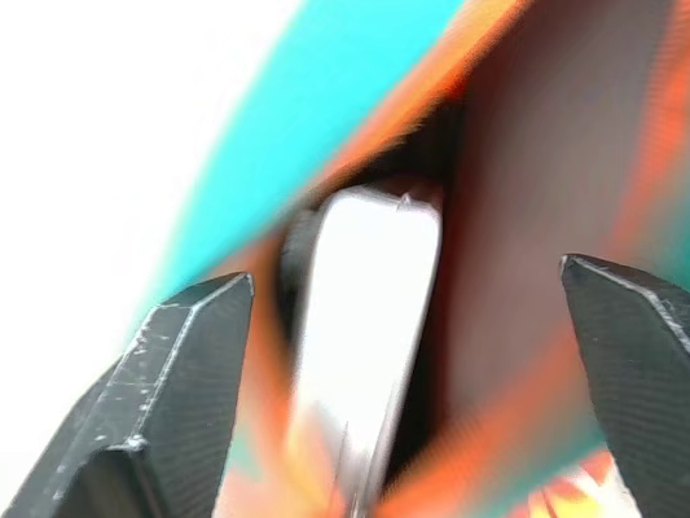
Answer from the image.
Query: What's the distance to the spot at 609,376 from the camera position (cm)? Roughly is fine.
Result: The camera sees the spot at 609,376 at a depth of 9 cm.
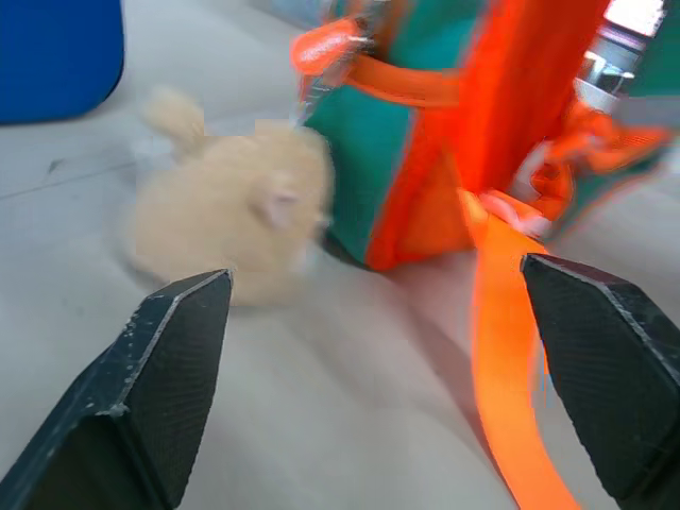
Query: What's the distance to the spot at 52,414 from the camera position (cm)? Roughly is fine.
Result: The camera sees the spot at 52,414 at a depth of 6 cm.
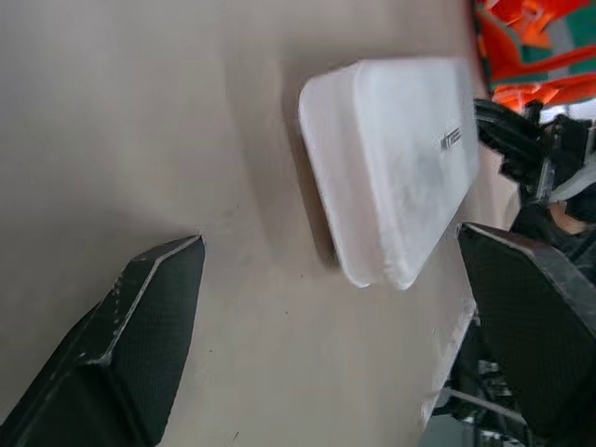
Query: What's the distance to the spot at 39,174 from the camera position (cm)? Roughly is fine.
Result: The camera sees the spot at 39,174 at a depth of 7 cm.
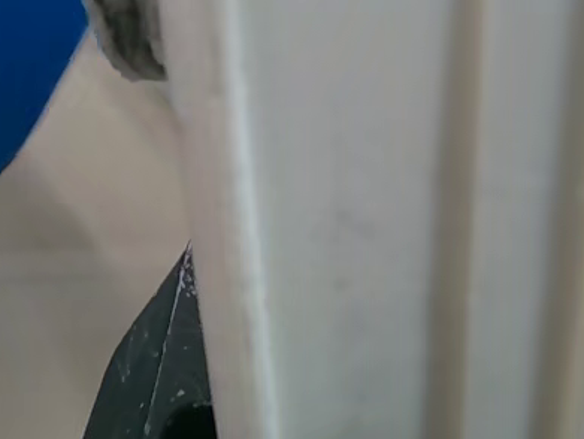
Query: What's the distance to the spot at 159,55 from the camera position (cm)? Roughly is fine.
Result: The camera sees the spot at 159,55 at a depth of 6 cm.
